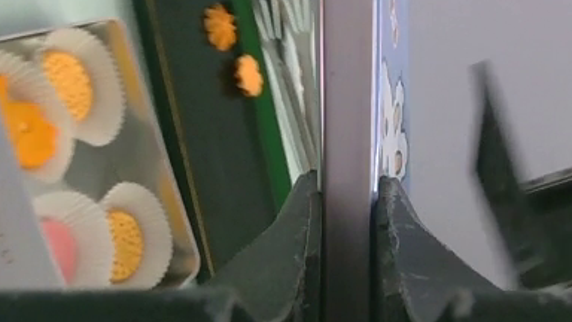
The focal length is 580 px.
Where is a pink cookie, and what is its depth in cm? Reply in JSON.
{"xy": [70, 254], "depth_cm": 36.4}
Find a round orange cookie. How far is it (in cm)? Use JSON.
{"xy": [122, 224], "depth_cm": 40.7}
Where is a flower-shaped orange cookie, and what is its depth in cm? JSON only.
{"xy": [219, 21], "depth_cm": 57.6}
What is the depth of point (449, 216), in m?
0.942
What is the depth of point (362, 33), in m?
0.115
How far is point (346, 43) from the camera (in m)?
0.116
